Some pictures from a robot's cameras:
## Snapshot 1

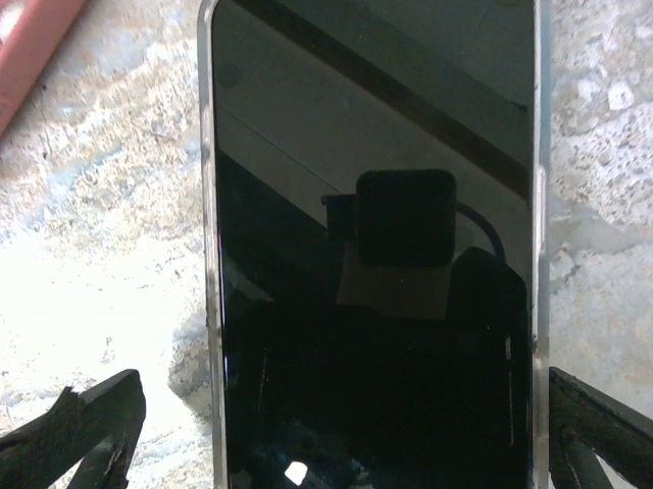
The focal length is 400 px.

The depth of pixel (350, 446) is 4 in.
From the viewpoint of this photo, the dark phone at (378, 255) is 3 in away.
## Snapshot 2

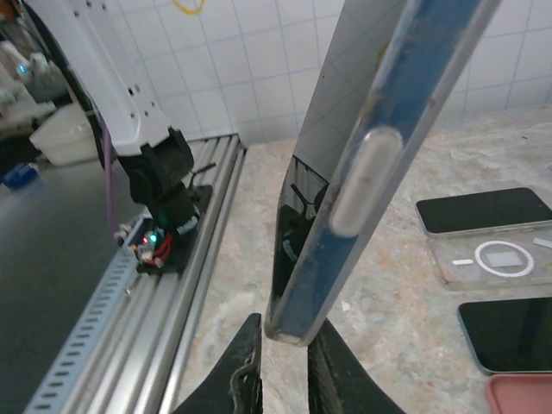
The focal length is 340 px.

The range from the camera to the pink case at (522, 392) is 10 in.
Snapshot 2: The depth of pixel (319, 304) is 3 in.
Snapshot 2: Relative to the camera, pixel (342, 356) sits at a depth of 3 in.
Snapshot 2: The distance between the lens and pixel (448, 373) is 11 in.
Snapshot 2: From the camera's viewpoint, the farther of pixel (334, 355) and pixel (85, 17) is pixel (85, 17).
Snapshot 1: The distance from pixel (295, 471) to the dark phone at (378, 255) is 2 in.
